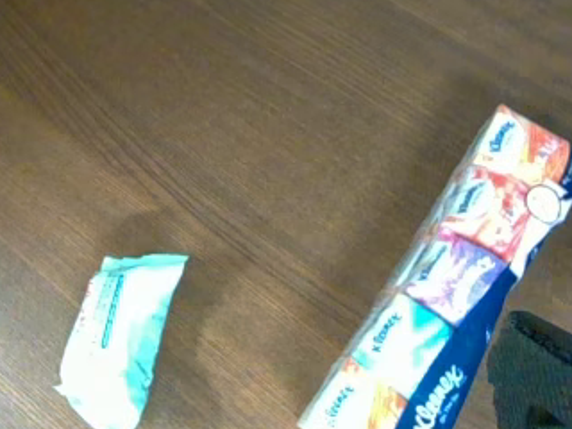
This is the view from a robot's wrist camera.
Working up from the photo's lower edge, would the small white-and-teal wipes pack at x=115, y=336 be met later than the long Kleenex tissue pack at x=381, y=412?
Yes
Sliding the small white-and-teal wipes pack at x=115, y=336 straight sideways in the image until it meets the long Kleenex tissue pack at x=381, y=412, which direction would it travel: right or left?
Right
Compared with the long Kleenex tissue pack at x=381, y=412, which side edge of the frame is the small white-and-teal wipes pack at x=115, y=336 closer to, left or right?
Left
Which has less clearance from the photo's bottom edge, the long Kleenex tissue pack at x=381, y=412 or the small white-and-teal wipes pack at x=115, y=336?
The long Kleenex tissue pack
